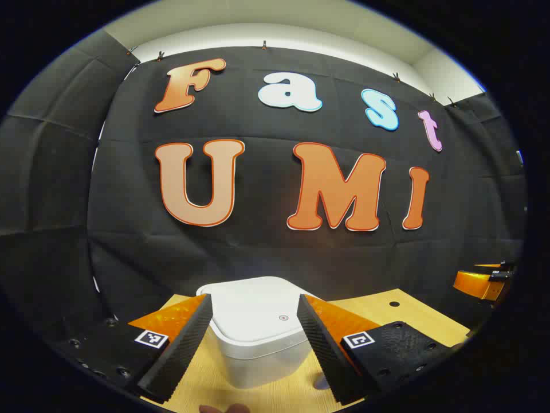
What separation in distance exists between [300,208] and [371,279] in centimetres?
55.6

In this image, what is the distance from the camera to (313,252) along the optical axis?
66.3 cm

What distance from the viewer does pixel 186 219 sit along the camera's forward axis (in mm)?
600

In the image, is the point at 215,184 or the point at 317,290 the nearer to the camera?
the point at 215,184

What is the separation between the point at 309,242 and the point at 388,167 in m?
0.481

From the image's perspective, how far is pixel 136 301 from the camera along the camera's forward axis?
57.5cm

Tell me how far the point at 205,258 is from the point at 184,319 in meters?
0.617

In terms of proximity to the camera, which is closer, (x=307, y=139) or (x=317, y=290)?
(x=307, y=139)

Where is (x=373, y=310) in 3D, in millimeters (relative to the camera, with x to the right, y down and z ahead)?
(483, 534, 644)

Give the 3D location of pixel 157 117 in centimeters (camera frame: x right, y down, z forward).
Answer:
(-45.9, -42.0, 55.2)

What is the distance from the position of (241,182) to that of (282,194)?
14.6 centimetres

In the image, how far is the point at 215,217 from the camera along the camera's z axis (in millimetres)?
604

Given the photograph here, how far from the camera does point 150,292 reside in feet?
2.029

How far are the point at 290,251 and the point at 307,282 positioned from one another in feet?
0.633

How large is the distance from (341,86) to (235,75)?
1.475 feet

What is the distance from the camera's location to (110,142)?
0.476 metres

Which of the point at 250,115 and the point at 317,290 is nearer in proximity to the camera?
the point at 250,115

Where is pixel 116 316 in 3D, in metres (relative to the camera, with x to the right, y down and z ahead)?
(-0.796, 0.648, 0.503)

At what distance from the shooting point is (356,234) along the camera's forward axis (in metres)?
0.668

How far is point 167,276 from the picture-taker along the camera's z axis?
637 millimetres

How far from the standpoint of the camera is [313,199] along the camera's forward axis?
62.4 cm
